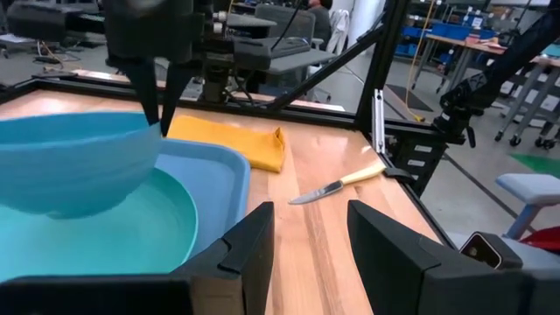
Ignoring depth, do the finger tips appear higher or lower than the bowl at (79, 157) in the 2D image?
Lower
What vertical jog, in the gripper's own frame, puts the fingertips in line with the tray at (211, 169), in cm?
Down by 10.6 cm
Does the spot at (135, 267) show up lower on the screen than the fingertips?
Yes
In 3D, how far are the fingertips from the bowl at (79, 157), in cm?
Approximately 18.6 cm
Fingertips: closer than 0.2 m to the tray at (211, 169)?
No
